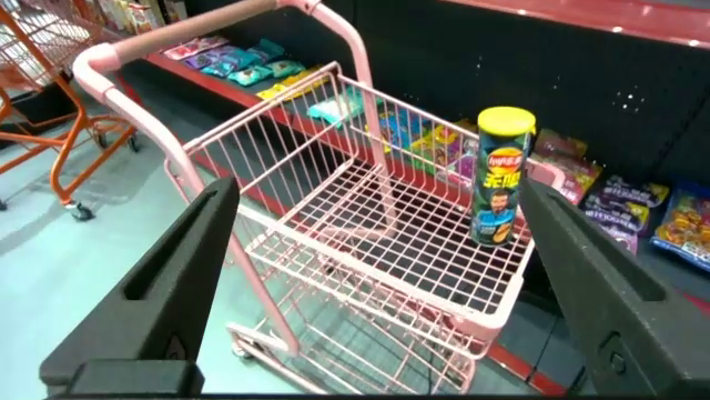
Input: Distance, the point at (541, 133) to the point at (676, 139)?
(a) 6.1 centimeters (b) 3.0 centimeters (c) 12.6 centimeters (d) 25.7 centimeters
Output: (d) 25.7 centimeters
Input: How far off is the point at (601, 62) from whoever took this picture?
(a) 75.8 centimeters (b) 26.6 centimeters (c) 44.9 centimeters (d) 128.1 centimeters
Output: (a) 75.8 centimeters
Input: Estimate the real-world distance between the point at (591, 109) and the point at (617, 159).
(a) 27.1 centimeters (b) 13.6 centimeters (c) 19.2 centimeters
Output: (b) 13.6 centimeters
Input: Work out how far the point at (591, 109) is from the camera's viewpoint.
(a) 147.6 centimeters (b) 82.0 centimeters
Output: (b) 82.0 centimeters
